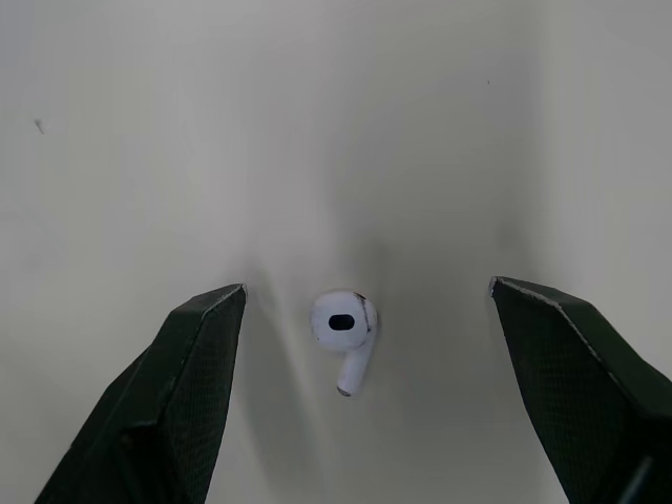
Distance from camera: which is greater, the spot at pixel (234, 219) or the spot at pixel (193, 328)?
The spot at pixel (234, 219).

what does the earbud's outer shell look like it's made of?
it looks like smooth, glossy plastic.

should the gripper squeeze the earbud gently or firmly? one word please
gently

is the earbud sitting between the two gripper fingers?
yes, it's between them

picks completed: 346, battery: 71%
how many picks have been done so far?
346 picks have been completed so far.

